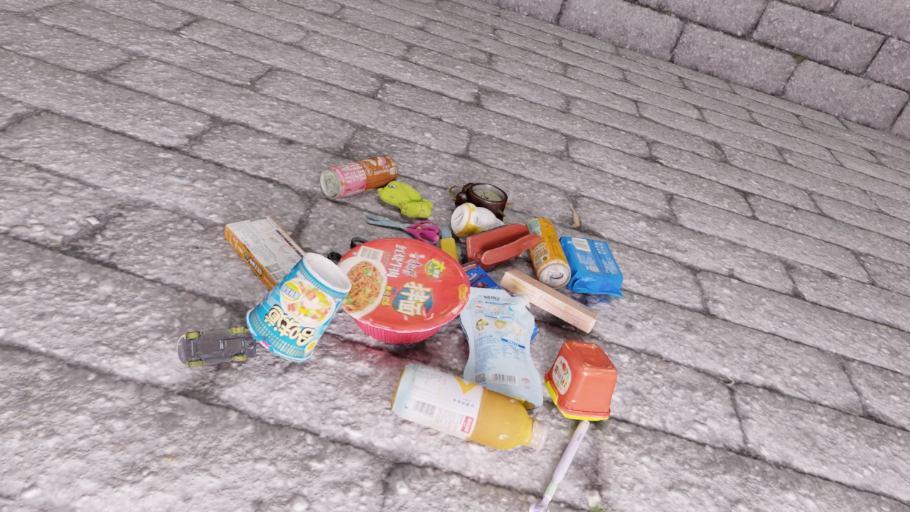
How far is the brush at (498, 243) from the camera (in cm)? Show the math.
Opposite edges: (467, 258), (539, 236)
Real size parallel to the image plane ≈ 12.8 cm
Apparent size = sqrt((539 - 467)^2 + (258 - 236)^2) = 75 px
Focal length ≈ 650 px
Depth = focal length * real size / apparent size = 650 * 12.8 / 75 = 110.9 cm
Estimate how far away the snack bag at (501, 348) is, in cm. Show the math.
Opposite edges: (503, 289), (508, 396)
Real size parallel to the image plane ≈ 14.9 cm
Apparent size = sqrt((508 - 503)^2 + (396 - 289)^2) = 107 px
Depth = focal length * real size / apparent size = 650 * 14.9 / 107 = 90.5 cm
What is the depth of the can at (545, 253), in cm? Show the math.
Opposite edges: (533, 219), (559, 288)
Real size parallel to the image plane ≈ 13.0 cm
Apparent size = sqrt((559 - 533)^2 + (288 - 219)^2) = 74 px
Depth = focal length * real size / apparent size = 650 * 13.0 / 74 = 114.2 cm
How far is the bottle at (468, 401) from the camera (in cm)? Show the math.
Opposite edges: (396, 386), (545, 437)
Real size parallel to the image plane ≈ 19.2 cm
Apparent size = sqrt((545 - 396)^2 + (437 - 386)^2) = 157 px
Depth = focal length * real size / apparent size = 650 * 19.2 / 157 = 79.5 cm
